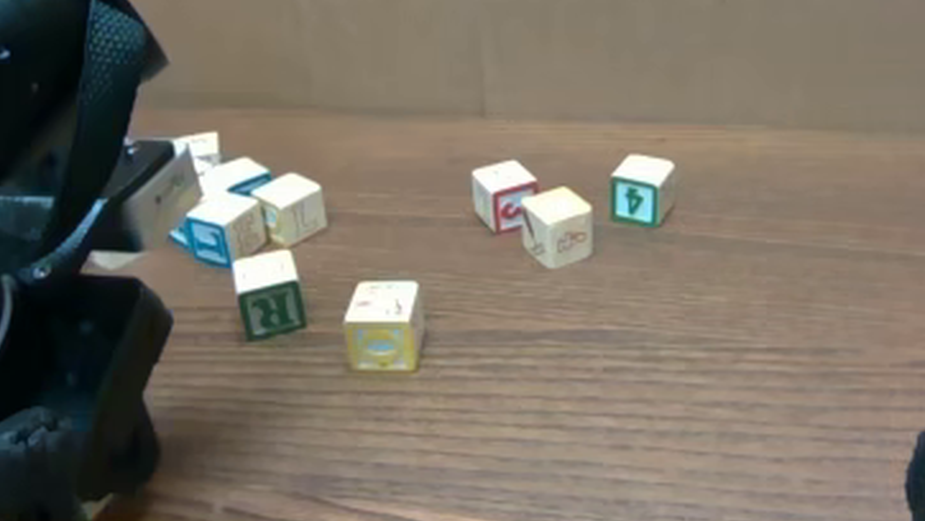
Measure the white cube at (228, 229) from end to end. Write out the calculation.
Real size ≈ 4.5 cm
Opposite edges: (186, 238), (261, 223)
Size in the image = √((261 - 186)² + (238 - 223)²) = 76 px
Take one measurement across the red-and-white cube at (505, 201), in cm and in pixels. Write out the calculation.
Real size ≈ 4.1 cm
Opposite edges: (505, 162), (505, 231)
Size in the image = 231 - 162 = 69 px
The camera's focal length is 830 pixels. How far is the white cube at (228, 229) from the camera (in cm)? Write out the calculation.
Depth = focal length × real size / size in the image = 830 × 4.5 / 76 = 49.1 cm
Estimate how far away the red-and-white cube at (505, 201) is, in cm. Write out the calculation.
Depth = focal length × real size / size in the image = 830 × 4.1 / 69 = 49.3 cm
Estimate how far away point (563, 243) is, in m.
0.450
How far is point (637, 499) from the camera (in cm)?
31.1
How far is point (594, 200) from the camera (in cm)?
52.0
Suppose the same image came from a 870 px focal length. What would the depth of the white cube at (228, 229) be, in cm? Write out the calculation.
Depth = focal length × real size / size in the image = 870 × 4.5 / 76 = 51.5 cm
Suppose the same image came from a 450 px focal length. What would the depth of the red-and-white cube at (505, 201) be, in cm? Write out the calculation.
Depth = focal length × real size / size in the image = 450 × 4.1 / 69 = 26.7 cm
